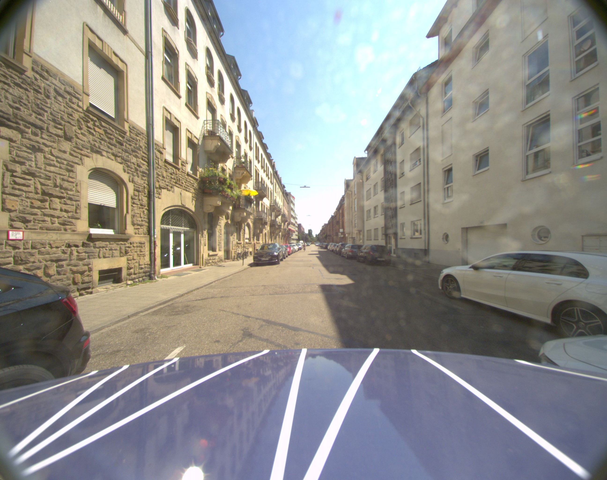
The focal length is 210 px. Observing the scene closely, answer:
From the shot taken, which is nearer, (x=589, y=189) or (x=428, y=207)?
(x=589, y=189)

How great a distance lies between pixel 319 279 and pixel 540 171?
32.4 feet

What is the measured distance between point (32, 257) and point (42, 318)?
5.15 meters

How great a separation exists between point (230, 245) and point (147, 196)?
9569 mm

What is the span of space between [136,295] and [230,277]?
14.4ft

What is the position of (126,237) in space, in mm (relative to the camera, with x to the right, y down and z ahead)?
(-6286, -173, 7526)

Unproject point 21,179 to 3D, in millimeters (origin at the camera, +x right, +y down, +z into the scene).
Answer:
(-6309, -1396, 4748)

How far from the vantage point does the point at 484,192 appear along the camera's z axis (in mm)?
10345

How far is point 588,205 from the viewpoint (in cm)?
650

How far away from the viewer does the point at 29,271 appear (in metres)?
4.86

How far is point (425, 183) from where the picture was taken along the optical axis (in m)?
15.4

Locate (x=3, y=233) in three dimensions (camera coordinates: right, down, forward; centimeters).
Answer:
(-633, -18, 448)

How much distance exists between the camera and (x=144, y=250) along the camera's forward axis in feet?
27.2

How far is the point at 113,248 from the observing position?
6.94m

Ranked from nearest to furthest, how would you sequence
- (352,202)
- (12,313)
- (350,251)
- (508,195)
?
(12,313) → (508,195) → (350,251) → (352,202)

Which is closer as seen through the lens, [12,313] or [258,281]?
[12,313]

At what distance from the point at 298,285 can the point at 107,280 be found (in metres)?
6.28

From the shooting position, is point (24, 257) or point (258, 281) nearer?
point (24, 257)

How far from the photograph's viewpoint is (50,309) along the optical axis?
196 centimetres

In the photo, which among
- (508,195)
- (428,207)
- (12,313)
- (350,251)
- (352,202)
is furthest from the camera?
(352,202)

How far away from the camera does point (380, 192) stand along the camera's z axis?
24876mm

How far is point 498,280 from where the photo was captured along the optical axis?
14.7 ft

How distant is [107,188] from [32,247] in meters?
2.92
